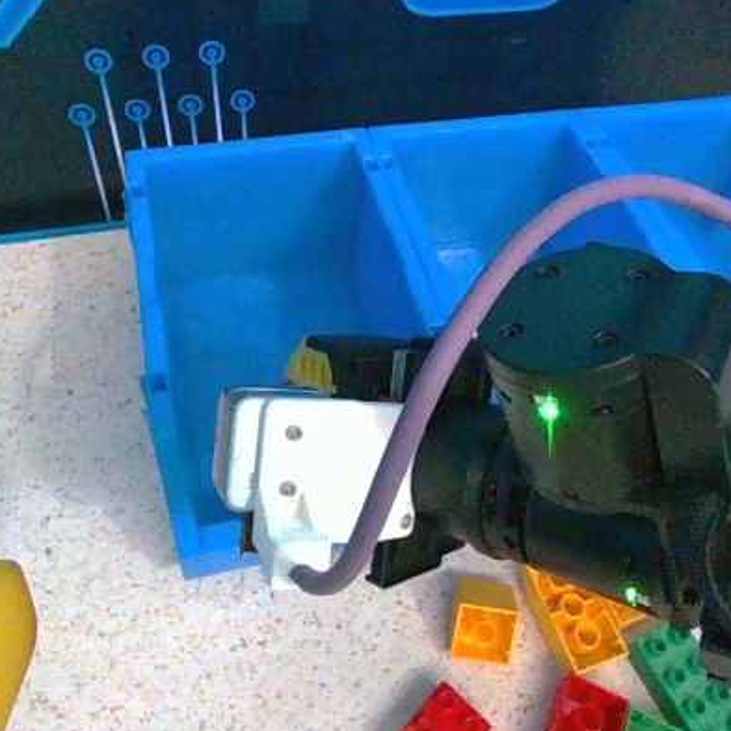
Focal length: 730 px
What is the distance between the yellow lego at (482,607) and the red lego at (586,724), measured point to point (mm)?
74 millimeters

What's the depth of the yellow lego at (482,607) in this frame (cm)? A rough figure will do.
37 centimeters

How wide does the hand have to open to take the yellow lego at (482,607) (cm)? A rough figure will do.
3 centimeters

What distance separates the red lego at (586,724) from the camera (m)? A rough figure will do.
0.36 meters

